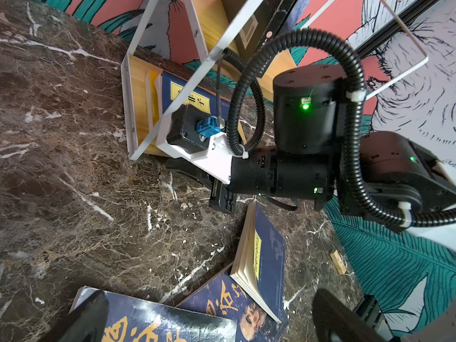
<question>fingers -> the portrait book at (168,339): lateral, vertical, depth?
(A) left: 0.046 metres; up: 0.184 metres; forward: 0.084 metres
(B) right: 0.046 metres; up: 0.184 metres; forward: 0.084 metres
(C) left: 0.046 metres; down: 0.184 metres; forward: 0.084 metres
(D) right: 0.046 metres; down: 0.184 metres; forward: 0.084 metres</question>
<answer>C</answer>
